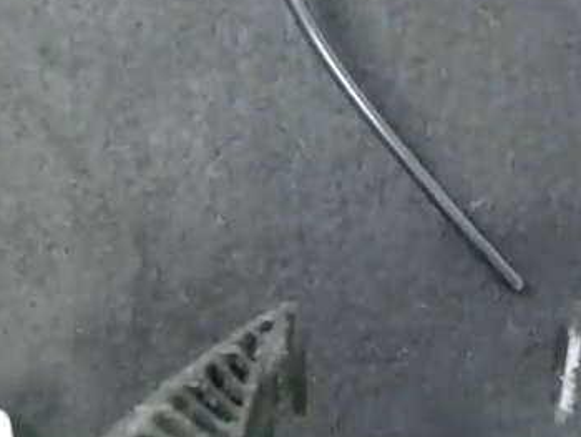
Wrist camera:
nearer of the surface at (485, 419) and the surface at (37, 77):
The surface at (485, 419).
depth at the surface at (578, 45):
0.160m.
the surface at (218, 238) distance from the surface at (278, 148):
0.024m.
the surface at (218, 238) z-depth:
0.172m.
